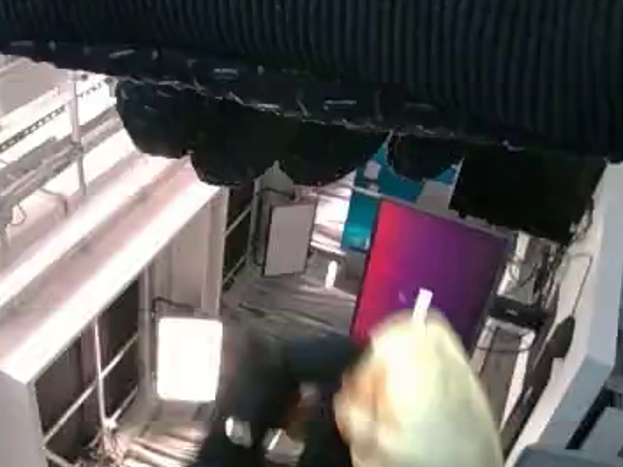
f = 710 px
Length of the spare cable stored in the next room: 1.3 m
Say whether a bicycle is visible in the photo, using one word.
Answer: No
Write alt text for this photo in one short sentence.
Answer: A tilted view of a cluttered room with a red-and-purple panel and a blurry pale yellow shape in front.
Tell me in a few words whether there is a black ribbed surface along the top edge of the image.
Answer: Yes, there is.
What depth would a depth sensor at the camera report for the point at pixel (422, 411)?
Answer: 9.3 inches
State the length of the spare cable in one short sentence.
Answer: The spare cable is 1.3 m long.
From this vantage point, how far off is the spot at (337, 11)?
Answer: 3.1 inches
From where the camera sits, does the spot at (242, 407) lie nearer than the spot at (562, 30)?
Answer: No
